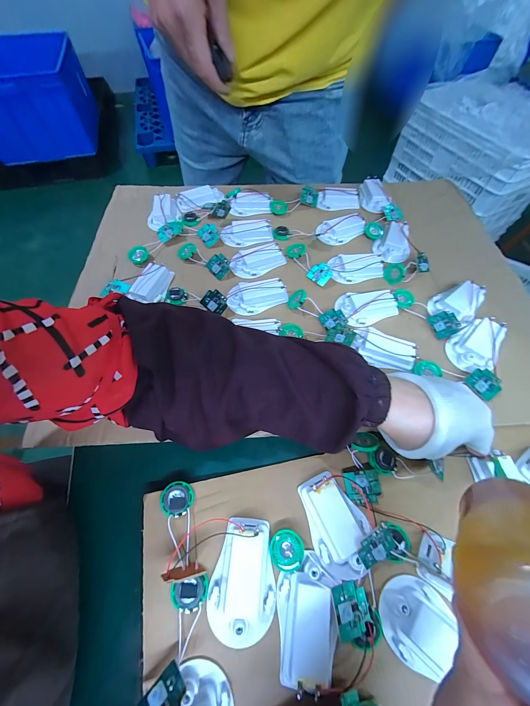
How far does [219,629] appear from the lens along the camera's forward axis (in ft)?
0.655

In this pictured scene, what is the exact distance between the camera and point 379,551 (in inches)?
8.43

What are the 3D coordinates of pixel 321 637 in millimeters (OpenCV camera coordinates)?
(41, 209, 194)

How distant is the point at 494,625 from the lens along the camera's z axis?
0.108 meters

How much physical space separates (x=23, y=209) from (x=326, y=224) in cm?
227.4

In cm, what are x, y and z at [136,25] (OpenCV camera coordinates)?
(-75.7, -192.8, 155.6)

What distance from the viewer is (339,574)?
0.219 metres

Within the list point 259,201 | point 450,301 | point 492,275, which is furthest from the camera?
point 492,275

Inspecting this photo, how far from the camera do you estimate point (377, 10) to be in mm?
356

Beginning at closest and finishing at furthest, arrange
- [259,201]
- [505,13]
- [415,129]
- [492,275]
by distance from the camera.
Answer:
[259,201] < [492,275] < [415,129] < [505,13]

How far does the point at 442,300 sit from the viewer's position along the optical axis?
13.40 inches

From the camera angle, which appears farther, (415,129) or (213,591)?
(415,129)

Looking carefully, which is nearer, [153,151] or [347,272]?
[347,272]

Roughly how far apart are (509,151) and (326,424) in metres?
1.076

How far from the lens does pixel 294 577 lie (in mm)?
217

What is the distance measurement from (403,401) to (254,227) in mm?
326

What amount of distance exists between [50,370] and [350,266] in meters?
0.348

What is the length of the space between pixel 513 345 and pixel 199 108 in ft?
2.552

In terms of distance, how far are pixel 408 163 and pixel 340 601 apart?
4.548 ft

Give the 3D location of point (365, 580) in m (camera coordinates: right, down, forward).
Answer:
(0.085, 0.192, 0.223)

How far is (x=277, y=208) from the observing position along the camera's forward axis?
0.436 meters

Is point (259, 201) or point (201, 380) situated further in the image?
point (259, 201)

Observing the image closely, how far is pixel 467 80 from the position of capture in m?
0.905
